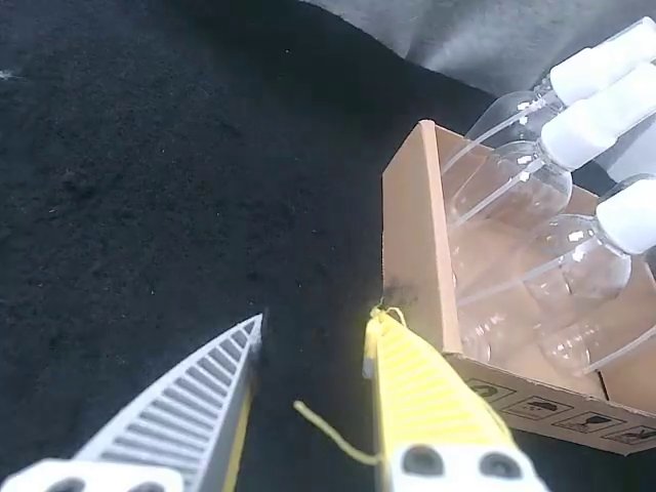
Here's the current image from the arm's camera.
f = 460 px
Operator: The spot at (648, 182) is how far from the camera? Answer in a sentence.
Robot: Judging by eye, the spot at (648, 182) is 16.3cm from the camera.
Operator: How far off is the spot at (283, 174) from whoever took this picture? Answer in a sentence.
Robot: Relative to the camera, the spot at (283, 174) sits at a depth of 27.2cm.
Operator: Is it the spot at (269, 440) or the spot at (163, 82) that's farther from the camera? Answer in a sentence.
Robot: Comparing the spot at (163, 82) and the spot at (269, 440), the more distant object is the spot at (163, 82).
